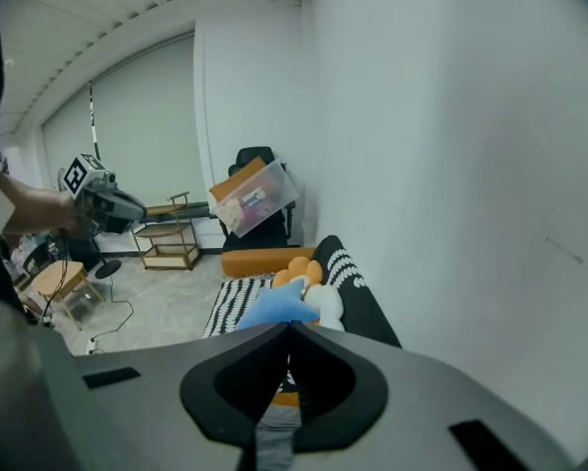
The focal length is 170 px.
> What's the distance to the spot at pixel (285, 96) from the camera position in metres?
1.23
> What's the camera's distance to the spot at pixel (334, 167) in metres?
0.92
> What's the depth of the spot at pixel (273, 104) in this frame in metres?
1.26
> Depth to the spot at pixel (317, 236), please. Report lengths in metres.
1.48
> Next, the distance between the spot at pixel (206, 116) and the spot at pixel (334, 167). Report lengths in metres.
1.29
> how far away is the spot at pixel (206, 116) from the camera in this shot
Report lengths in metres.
1.28
